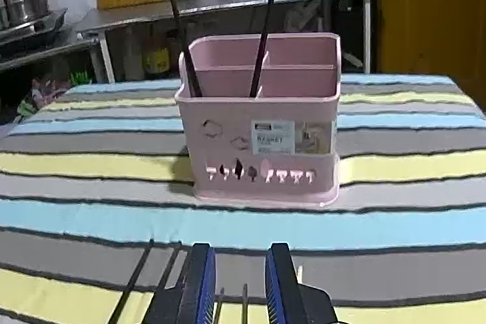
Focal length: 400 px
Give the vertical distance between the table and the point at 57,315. Its height is 0.000 m.
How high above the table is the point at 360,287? It's 0.000 m up.
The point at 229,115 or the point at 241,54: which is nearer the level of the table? The point at 229,115 is lower.
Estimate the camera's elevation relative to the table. The camera is at 0.239 m.
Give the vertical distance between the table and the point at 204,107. It's 0.095 m up.
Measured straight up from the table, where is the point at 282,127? Its height is 0.076 m.
